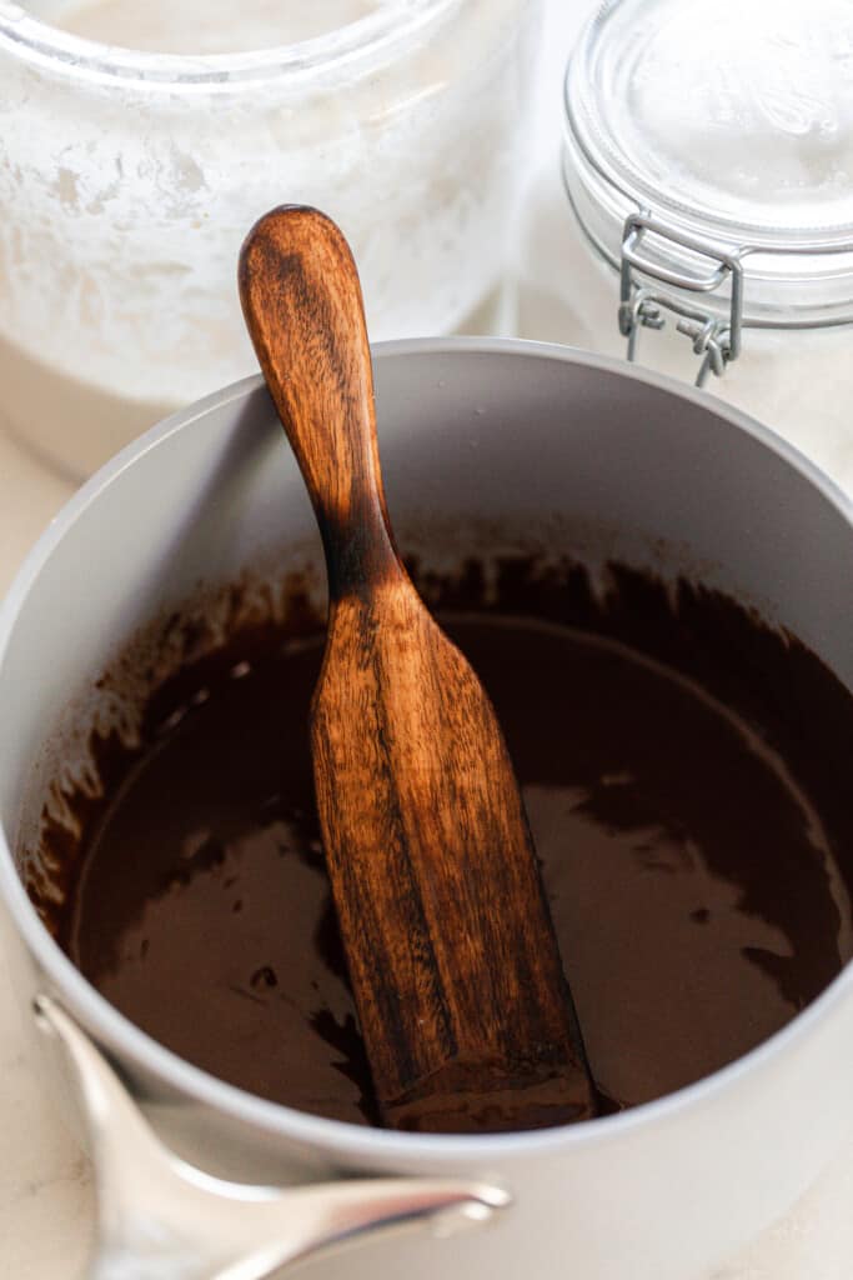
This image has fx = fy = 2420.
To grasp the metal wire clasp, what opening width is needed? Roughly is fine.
4 centimetres
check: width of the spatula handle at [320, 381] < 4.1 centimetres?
yes
